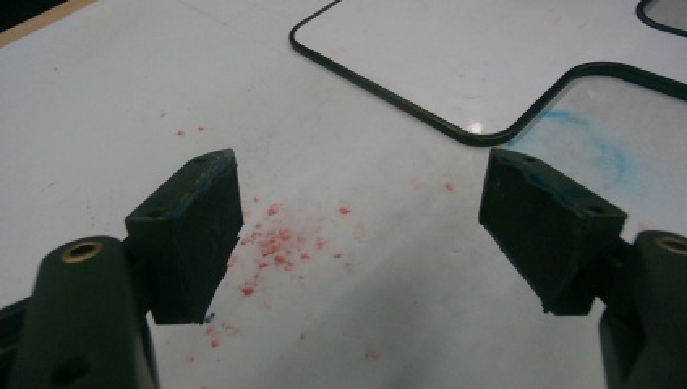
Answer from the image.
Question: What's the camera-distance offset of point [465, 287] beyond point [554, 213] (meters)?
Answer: 0.046 m

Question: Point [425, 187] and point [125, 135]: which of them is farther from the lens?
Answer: Point [125, 135]

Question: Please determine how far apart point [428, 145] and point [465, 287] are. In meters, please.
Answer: 0.069 m

